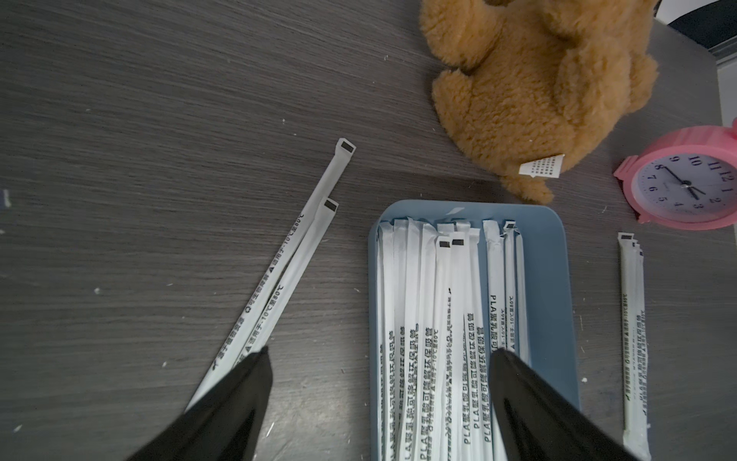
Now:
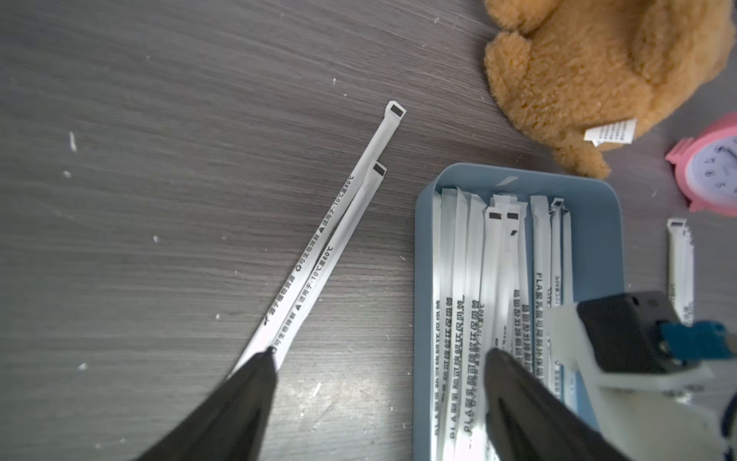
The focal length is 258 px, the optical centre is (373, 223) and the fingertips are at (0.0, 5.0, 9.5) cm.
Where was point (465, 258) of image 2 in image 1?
[418, 287]
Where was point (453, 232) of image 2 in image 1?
[405, 262]
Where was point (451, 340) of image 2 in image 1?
[404, 370]
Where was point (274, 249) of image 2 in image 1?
[223, 292]
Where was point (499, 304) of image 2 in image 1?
[453, 329]
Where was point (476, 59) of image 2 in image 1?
[426, 93]
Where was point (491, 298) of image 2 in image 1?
[444, 324]
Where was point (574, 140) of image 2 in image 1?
[514, 171]
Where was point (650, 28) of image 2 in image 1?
[565, 76]
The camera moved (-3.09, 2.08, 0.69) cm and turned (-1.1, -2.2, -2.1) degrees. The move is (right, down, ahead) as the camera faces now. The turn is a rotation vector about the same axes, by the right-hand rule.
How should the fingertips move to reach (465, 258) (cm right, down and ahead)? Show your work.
Match in image 1: (418, 287)
Lens distortion: small
With the camera's turn undone = (418, 287) rotated by (1.1, 2.2, 2.1) degrees = (426, 284)
Shift in x = 426 - 465 = -39 px
Pixels from centre = 426 - 373 = 53 px
Depth = (focal length × move right - pixels from centre × move ahead) / shift = (258 × (-3.09) - 53 × 0.69) / (-39) = (-797.22 - 36.57) / (-39) = -833.79 / (-39) = 21.4 cm
Right of the camera ≈ 7.6 cm
Down from the camera ≈ 2.7 cm
Offset = (right, down, depth) - fingertips = (7.6, 2.7, 21.4) - (0.0, 5.0, 9.5) = (7.6, -2.3, 11.9) cm
Would closing now pinch that exact spot? no
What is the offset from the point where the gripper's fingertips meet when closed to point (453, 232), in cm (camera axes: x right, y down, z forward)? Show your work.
Match in image 1: (405, 262)
Lens distortion: small
With the camera's turn undone = (405, 262) rotated by (1.1, 2.2, 2.1) degrees = (414, 258)
Shift in x = 414 - 453 = -39 px
Pixels from centre = 414 - 373 = 41 px
Depth = (focal length × move right - pixels from centre × move ahead) / shift = (258 × (-3.09) - 41 × 0.69) / (-39) = (-797.22 - 28.29) / (-39) = -825.51 / (-39) = 21.2 cm
Right of the camera = (x - centre x) × depth / focal length = (453 - 373) × 21.2 / 258 = 6.6 cm
Down from the camera = (y - centre y) × depth / focal length = (232 - 223) × 21.2 / 258 = 0.7 cm
Offset = (right, down, depth) - fingertips = (6.6, 0.7, 21.2) - (0.0, 5.0, 9.5) = (6.6, -4.3, 11.7) cm
Would closing now pinch that exact spot? no
